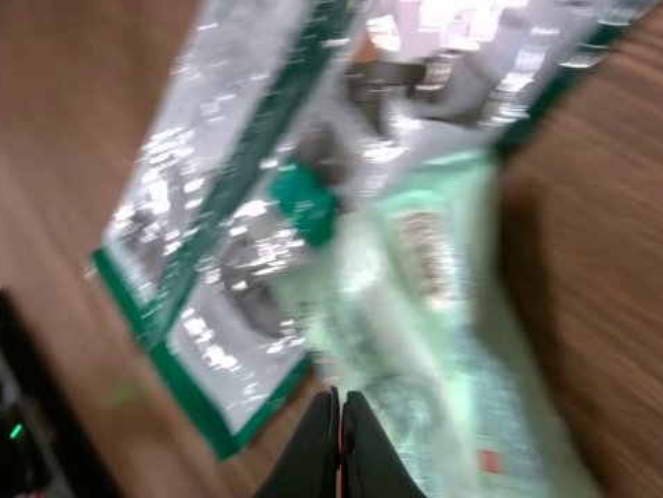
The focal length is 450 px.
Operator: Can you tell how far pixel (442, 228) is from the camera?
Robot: About 121mm from the camera.
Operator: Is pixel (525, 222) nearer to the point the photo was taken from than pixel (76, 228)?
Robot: Yes.
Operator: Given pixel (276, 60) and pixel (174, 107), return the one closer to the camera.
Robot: Pixel (276, 60) is closest.
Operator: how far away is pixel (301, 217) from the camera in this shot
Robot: That's 163mm.
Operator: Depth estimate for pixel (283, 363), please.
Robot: 180mm, roughly.
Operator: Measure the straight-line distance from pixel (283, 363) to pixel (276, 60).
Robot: 116mm or so.
